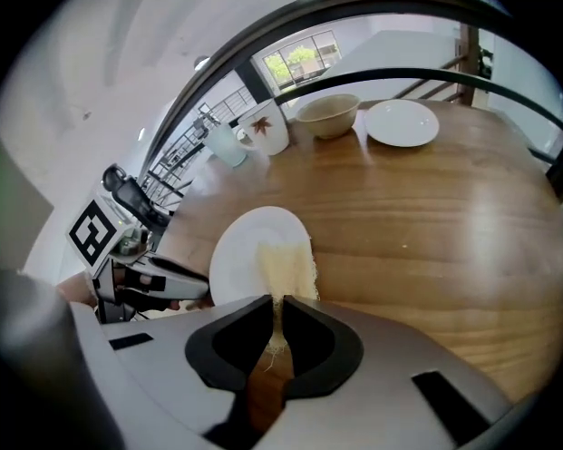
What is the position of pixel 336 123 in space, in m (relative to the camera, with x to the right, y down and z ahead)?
(0.084, -0.157, 0.177)

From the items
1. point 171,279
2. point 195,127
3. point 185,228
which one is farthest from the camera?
point 195,127

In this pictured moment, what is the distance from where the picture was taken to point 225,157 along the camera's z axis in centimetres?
32.0

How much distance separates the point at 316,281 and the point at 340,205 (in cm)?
8.9

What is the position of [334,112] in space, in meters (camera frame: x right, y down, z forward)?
(0.102, -0.217, 0.214)

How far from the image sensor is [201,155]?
138.01 inches

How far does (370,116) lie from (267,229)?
0.844 ft

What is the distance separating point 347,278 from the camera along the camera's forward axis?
0.379ft

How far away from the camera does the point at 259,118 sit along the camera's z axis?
199 millimetres

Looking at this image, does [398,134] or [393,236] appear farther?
[398,134]

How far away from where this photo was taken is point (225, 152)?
307mm

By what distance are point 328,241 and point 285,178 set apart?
132 millimetres

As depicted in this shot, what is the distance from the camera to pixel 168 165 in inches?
131.32

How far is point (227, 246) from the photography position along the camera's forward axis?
0.654ft

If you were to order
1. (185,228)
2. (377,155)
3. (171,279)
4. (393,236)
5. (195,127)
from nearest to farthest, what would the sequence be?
(393,236), (171,279), (377,155), (185,228), (195,127)

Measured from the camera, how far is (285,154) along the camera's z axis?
256 mm

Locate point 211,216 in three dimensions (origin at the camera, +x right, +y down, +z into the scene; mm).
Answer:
(-152, -19, 282)

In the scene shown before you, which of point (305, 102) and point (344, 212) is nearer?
point (344, 212)

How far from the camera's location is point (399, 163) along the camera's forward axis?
13.5cm

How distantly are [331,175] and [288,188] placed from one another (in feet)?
0.213

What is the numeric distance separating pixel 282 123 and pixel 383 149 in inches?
7.04

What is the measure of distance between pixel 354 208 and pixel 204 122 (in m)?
5.018

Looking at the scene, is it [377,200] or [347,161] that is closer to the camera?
[377,200]
